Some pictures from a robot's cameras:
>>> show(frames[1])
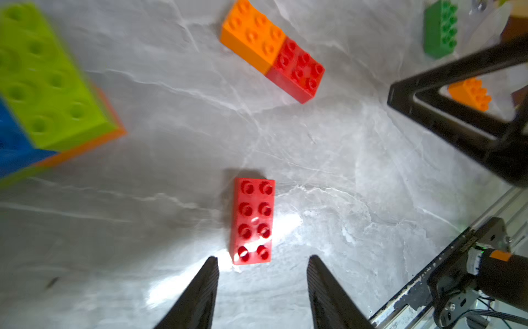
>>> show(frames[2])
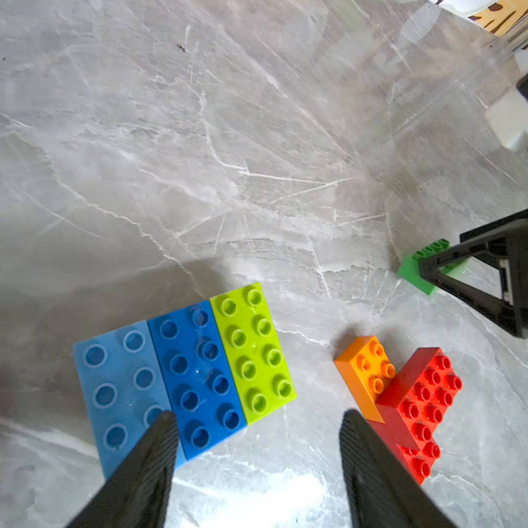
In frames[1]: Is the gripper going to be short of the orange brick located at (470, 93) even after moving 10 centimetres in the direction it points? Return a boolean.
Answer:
True
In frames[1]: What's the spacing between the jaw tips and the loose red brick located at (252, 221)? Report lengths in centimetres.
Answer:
Roughly 5.5 centimetres.
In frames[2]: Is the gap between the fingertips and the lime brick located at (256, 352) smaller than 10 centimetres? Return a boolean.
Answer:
True
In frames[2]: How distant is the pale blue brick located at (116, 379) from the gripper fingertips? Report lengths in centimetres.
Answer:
Roughly 7.1 centimetres.
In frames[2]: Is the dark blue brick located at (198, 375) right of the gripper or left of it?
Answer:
Left.
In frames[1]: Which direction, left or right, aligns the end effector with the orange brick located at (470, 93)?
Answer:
Right.
